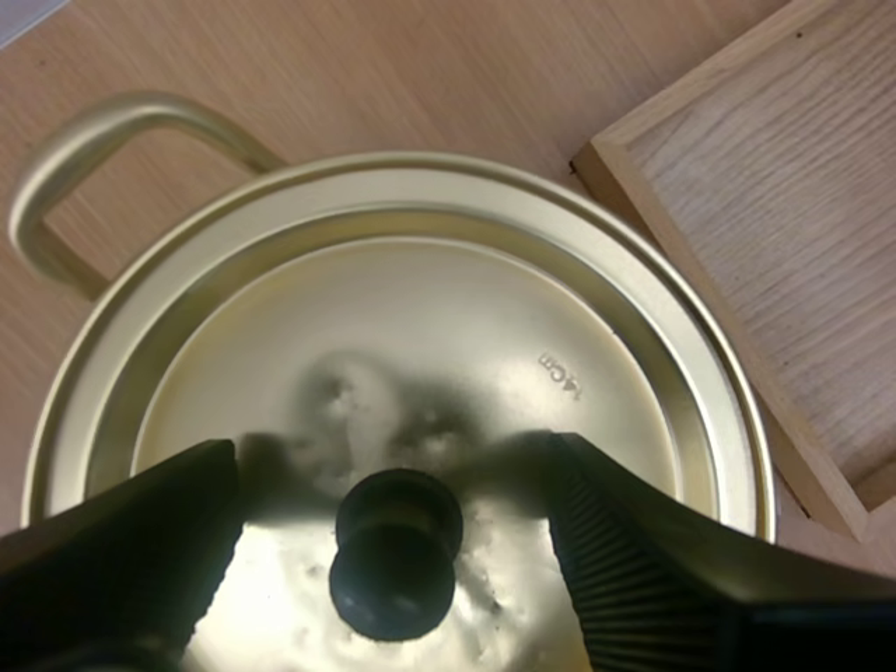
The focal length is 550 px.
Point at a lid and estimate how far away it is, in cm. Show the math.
Position in the image: (359, 315)
Edge pixels: (45, 412), (756, 412)
Span in pixels = 756 - 45 = 711 px
Physical span ≈ 16.2 cm
Distance from the camera = focal length · physical span / span in pixels = 550 · 16.2 / 711 = 12.5 cm
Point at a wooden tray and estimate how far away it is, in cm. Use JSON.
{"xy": [753, 168], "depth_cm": 19.0}
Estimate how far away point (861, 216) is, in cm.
19.2
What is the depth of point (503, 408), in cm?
13.4
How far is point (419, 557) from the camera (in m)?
0.10
